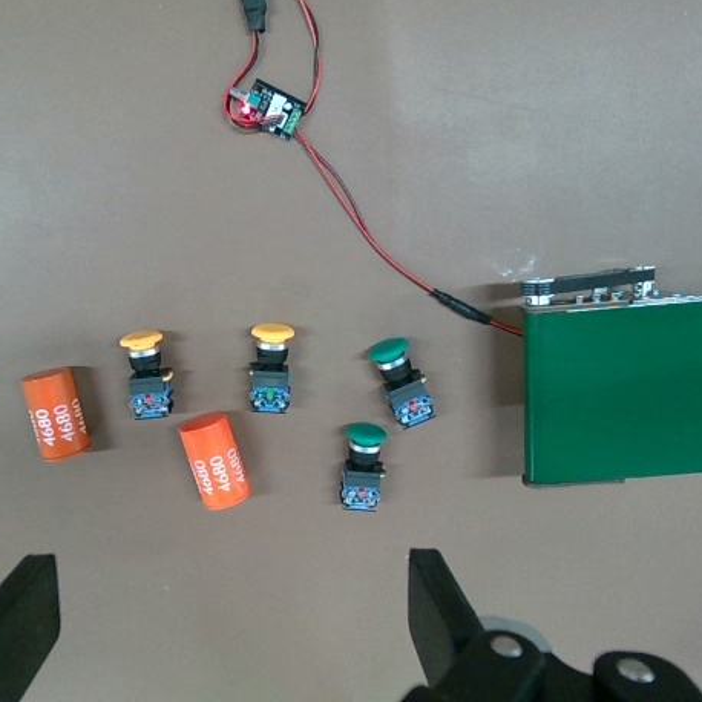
Measuring each object's horizontal distance from the right edge of the image, which is farther, the green button at <383, 353> or the orange cylinder at <57, 419>?
(1) the orange cylinder
(2) the green button
1
If crop_x is updated from the yellow button at <267, 333>'s center x to the orange cylinder at <57, 419>'s center x, does the crop move toward the right or left?
(1) left
(2) right
1
Exchanging the green button at <383, 353> with the yellow button at <267, 333>, does the yellow button at <267, 333> travel toward the image's left or right side?
(1) left
(2) right
2
